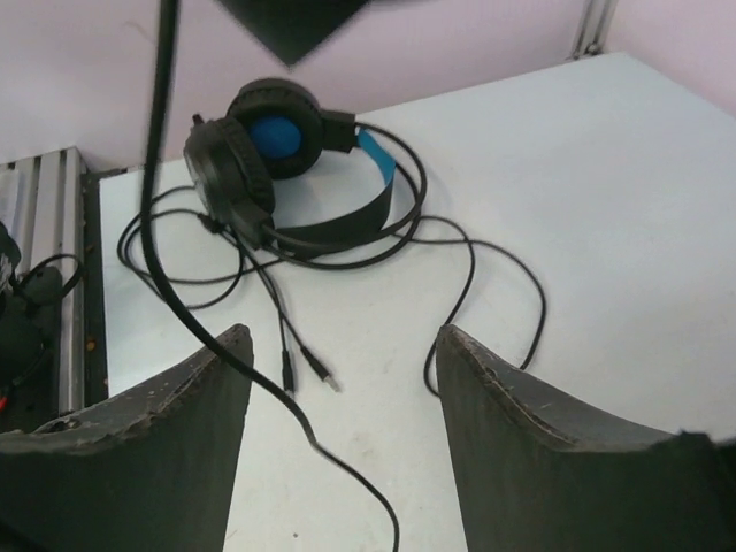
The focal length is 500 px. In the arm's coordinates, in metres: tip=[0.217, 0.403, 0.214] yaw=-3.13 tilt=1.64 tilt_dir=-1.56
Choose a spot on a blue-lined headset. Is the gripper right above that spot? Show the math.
Blue-lined headset: pixel (274, 120)
Spot straight below the gripper: (367, 537)
Error right in the picture: about -0.076 m
Error up in the picture: about 0.347 m
Picture right, in the arm's axes = (cos(yaw), sin(yaw)) = (cos(-3.13), sin(-3.13)) = (-1.000, -0.012)
Picture up, in the arm's axes = (-sin(yaw), cos(yaw)) = (0.012, -1.000)
Move = error right * picture right + error up * picture up = -0.076 * (-1.000, -0.012) + 0.347 * (0.012, -1.000) = (0.080, -0.346) m
New position = tip + move = (0.217, 0.403) + (0.080, -0.346) = (0.297, 0.057) m
Distance to move = sqrt(0.080^2 + (-0.346)^2) = 0.355 m
Lined up (within 0.02 m)? 0.355 >= 0.02, so no
